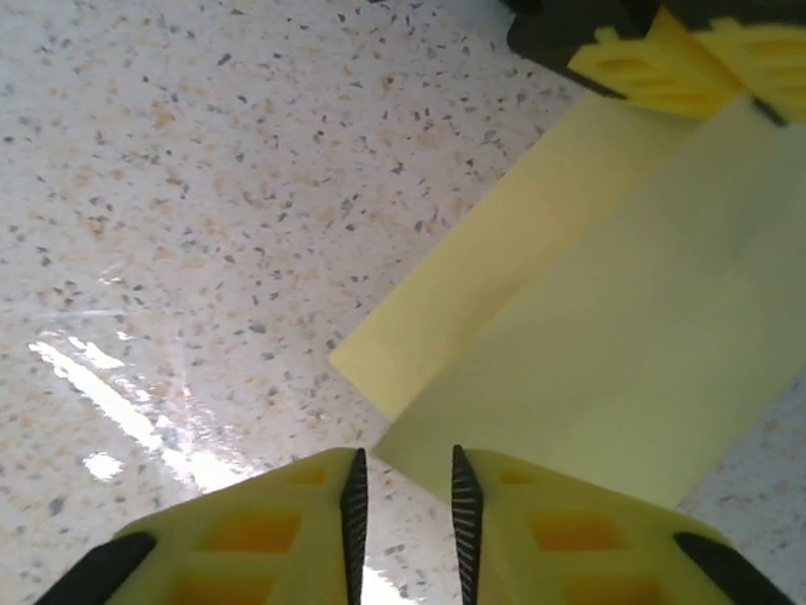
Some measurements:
Q1. Still short of the yellow paper sheet located at (604, 145) after the jaws advance 6 cm straight ahead?
A1. Yes

Q2. Should the TCP slide left or right to align with the yellow paper sheet located at (604, 145)?
A2. right

Q3. For the yellow paper sheet located at (604, 145), give the up-or-down offset from the gripper's boresight in the wrist image. Answer in cm. No need to be exact. Number only. Use signs: + is down.
A3. -3

